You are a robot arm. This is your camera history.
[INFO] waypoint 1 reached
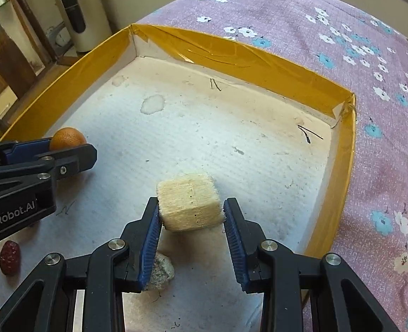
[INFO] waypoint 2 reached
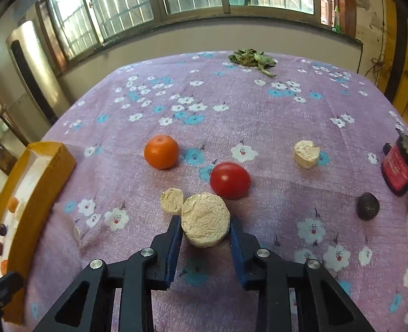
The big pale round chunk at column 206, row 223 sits 10.5 cm from the camera.
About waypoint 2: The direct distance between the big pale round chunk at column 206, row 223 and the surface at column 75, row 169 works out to 22.0 cm.
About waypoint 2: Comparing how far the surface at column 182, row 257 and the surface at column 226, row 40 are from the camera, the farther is the surface at column 226, row 40.
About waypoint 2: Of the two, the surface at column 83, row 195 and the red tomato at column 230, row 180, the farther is the surface at column 83, row 195.
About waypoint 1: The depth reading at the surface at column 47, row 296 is 4.6 cm.
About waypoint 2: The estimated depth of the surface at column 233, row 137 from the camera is 18.8 cm.
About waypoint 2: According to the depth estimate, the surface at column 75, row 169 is 20.4 cm from the camera.
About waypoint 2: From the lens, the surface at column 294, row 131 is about 18.3 cm away.
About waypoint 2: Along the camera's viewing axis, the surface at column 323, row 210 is 11.9 cm out.
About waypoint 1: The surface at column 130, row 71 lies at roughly 20.6 cm from the camera.
